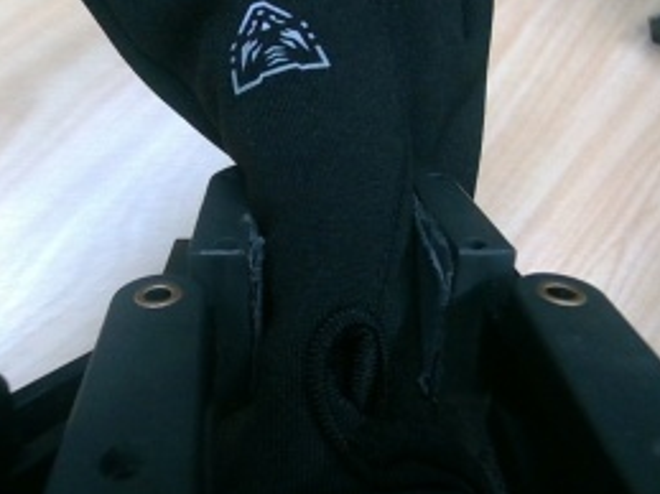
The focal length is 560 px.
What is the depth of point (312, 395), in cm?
8.2
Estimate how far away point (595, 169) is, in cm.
26.3
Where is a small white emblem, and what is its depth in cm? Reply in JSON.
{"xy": [276, 49], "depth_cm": 9.3}
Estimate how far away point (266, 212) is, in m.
0.090
